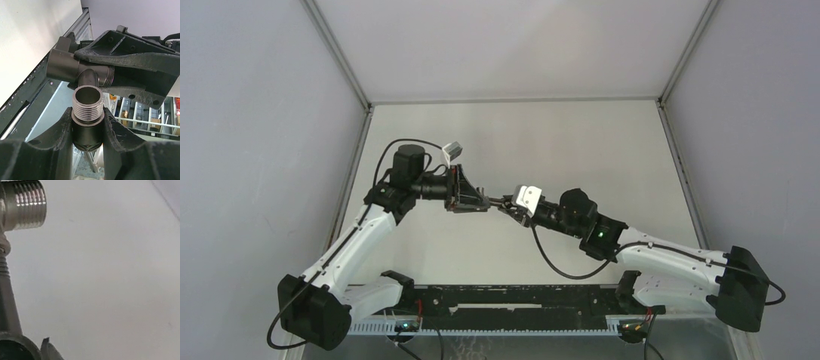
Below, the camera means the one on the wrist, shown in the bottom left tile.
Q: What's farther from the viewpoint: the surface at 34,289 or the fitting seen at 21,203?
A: The surface at 34,289.
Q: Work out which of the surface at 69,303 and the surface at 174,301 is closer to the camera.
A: The surface at 69,303.
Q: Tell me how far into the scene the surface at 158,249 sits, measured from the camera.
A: 66.8 cm.
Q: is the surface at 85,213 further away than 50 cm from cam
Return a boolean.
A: True
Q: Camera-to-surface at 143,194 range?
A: 75.6 cm.
